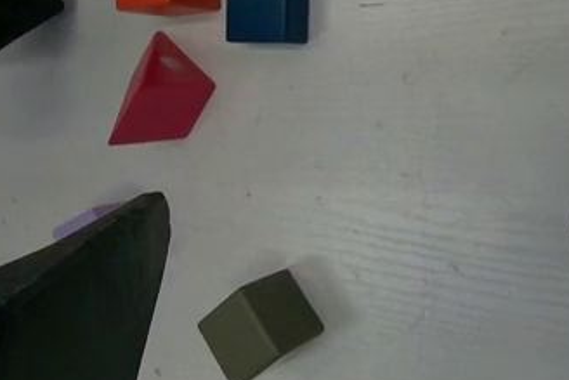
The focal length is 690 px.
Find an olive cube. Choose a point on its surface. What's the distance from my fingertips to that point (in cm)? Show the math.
Where the fingertips would meet: at (376, 192), depth: about 14.9 cm
Olive cube: at (268, 316), depth: about 24.5 cm
Forward = object depth - fingertip depth = 24.5 - 14.9 = 9.6 cm
Right of the fingertips: about -4.0 cm
Down from the fingertips: about 5.6 cm
Distance = sqrt(forward^2 + right^2 + down^2) = sqrt(9.6^2 + (-4.0)^2 + 5.6^2) = 11.8 cm
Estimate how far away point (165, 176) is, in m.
0.298
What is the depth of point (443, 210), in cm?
23.7
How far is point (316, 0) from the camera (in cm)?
25.9
